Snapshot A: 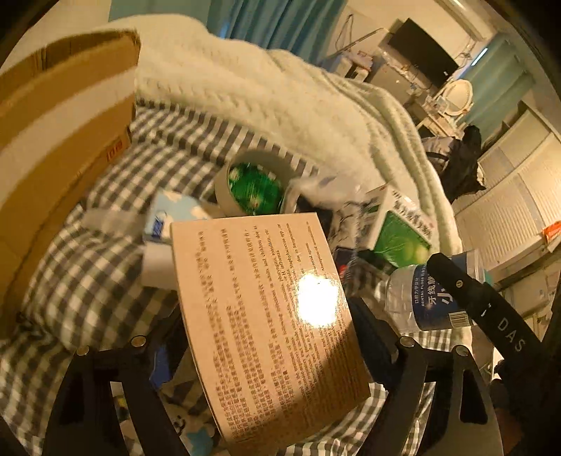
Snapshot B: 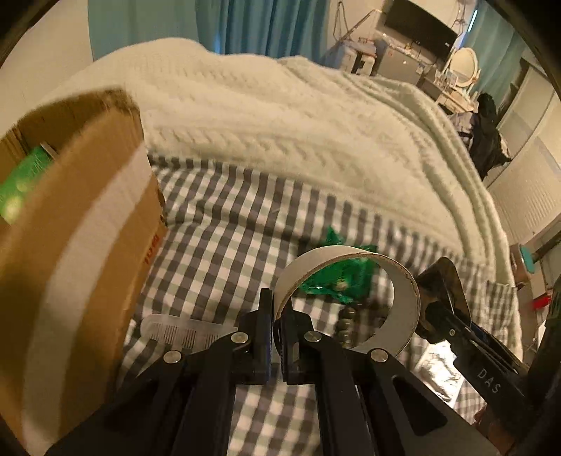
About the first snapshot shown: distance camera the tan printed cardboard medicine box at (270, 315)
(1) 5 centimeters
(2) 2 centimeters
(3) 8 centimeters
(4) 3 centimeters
3
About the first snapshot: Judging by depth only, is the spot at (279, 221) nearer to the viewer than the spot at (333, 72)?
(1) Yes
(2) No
1
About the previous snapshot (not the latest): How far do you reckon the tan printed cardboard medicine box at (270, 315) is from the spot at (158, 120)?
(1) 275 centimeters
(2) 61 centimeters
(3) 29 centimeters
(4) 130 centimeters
3
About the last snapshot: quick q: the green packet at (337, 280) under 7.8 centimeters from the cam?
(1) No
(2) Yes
1
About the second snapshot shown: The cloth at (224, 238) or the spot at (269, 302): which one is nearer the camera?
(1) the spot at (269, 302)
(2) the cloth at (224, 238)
1
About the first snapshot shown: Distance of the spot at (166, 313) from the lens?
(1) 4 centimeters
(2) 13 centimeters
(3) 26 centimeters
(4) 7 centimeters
2
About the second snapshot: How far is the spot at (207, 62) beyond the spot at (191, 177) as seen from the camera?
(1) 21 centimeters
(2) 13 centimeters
2
